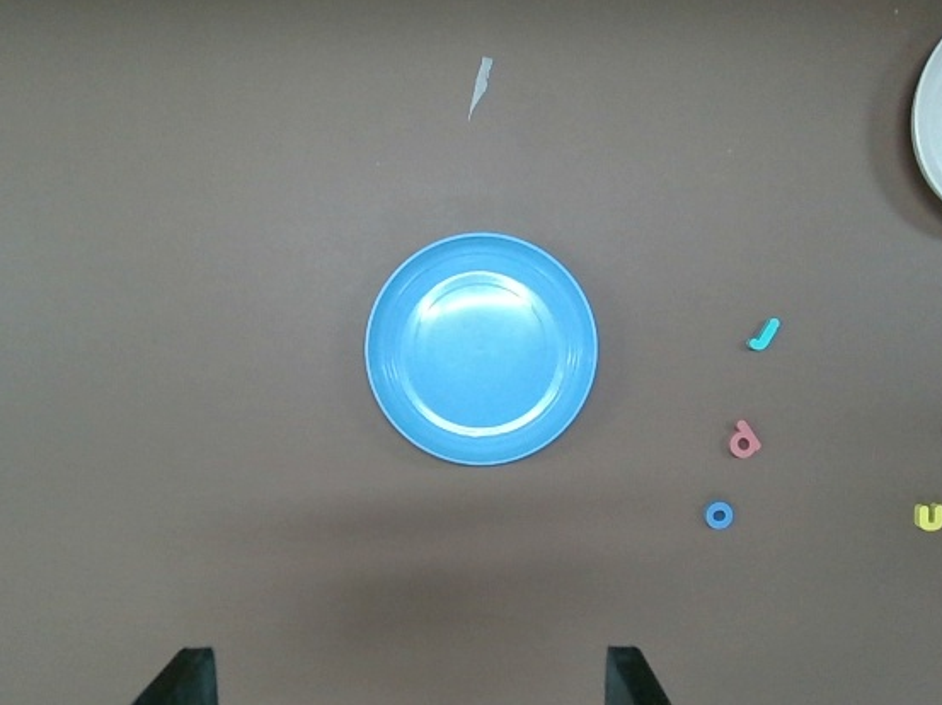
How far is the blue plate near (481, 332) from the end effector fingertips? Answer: Around 43.9 centimetres, I'd say.
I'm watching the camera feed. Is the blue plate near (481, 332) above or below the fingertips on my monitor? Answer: In the frame, the blue plate near (481, 332) is above the fingertips.
